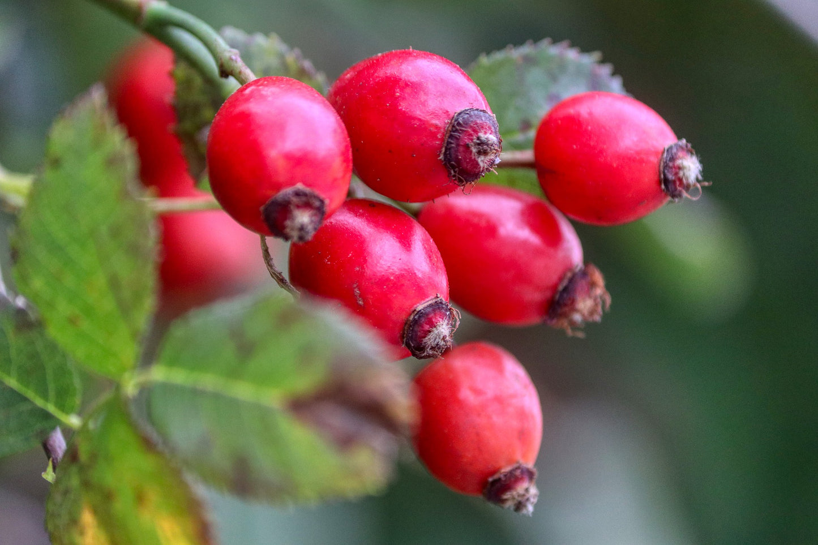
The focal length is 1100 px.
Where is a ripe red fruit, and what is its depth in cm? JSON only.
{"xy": [514, 258], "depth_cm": 11.2}
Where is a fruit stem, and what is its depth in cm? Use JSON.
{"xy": [181, 204], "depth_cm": 12.6}
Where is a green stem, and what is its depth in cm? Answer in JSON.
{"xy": [196, 57], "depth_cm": 10.9}
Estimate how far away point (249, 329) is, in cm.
7.8
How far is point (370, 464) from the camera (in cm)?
7.6
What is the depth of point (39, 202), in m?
0.080
